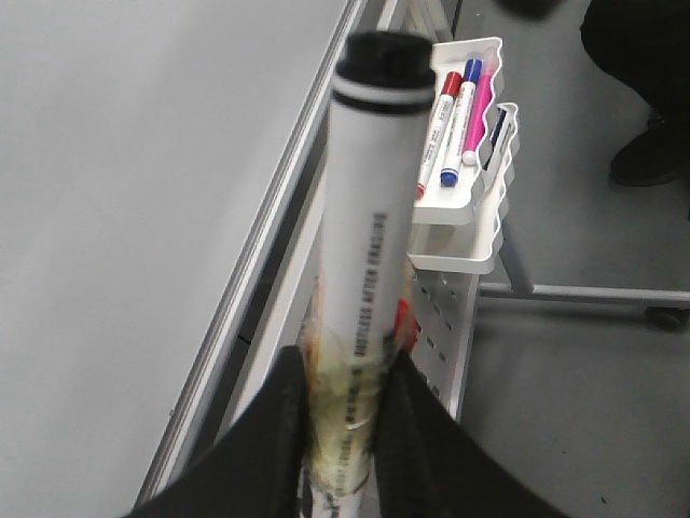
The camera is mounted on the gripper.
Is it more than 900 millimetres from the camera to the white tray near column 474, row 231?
no
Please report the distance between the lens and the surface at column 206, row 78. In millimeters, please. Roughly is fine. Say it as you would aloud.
two hundred eighty millimetres
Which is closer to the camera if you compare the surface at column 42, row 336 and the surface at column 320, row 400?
the surface at column 320, row 400
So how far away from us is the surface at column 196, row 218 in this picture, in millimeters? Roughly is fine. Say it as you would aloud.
two hundred seventy-three millimetres
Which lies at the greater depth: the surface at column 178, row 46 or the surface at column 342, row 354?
the surface at column 178, row 46
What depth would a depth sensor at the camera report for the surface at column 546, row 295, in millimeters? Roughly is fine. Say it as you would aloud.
nine hundred ninety-three millimetres
